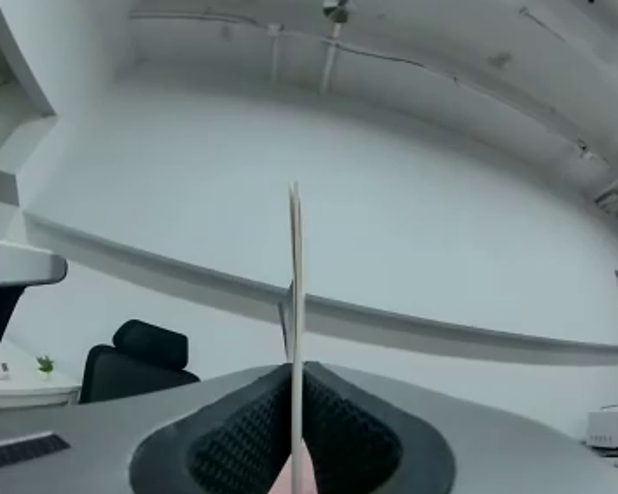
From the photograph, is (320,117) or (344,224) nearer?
(344,224)

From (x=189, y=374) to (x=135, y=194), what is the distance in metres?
1.025

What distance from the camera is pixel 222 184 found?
144.3cm

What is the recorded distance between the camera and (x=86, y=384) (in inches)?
34.39

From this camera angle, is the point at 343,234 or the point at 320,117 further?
the point at 320,117

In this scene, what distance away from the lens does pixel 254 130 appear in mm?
1657

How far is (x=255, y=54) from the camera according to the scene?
177.0 cm

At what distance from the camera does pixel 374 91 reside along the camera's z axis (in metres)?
1.910

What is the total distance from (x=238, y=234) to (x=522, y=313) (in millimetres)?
1825

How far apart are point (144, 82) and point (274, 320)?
84.45 inches

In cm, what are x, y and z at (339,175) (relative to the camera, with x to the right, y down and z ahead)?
(19.3, -44.8, 160.5)

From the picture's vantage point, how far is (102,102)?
5.205 ft

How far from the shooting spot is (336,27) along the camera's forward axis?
4.664 ft

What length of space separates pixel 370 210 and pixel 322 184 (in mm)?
332

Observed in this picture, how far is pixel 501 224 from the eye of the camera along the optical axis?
5.575 feet

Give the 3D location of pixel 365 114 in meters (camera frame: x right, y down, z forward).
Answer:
(0.455, -1.048, 1.922)

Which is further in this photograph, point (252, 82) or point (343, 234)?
point (252, 82)
